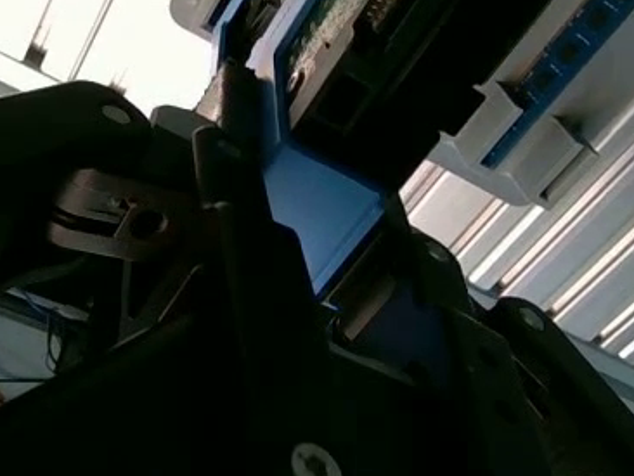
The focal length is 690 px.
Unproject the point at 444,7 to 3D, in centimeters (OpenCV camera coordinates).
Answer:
(2.0, -3.7, 10.9)

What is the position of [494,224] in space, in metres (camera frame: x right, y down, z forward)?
(0.093, -0.008, 0.376)

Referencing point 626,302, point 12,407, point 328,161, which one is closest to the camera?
point 12,407

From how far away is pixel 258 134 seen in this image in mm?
130

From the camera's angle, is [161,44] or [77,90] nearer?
[77,90]

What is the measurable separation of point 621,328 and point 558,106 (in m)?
0.164

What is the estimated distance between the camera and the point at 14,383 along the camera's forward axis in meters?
1.344

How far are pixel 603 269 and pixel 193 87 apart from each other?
249mm

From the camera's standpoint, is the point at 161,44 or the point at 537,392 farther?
the point at 161,44

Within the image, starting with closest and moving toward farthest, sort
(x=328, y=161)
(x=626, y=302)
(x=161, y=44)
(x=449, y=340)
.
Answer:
(x=449, y=340) → (x=328, y=161) → (x=161, y=44) → (x=626, y=302)

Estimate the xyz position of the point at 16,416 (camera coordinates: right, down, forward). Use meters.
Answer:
(-0.028, 0.017, 0.062)

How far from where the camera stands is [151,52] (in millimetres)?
302

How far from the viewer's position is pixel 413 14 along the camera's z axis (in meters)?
0.110

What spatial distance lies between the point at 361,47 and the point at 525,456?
6.7 centimetres

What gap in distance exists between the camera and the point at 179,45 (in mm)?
302

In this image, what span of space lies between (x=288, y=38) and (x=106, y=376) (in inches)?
4.00

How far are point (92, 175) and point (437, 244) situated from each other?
62 mm

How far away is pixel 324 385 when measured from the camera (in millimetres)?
75

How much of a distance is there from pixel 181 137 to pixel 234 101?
2.4cm

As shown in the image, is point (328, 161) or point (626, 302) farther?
point (626, 302)

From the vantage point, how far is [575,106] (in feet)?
1.087

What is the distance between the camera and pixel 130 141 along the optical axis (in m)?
0.104

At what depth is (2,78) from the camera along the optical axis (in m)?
0.303
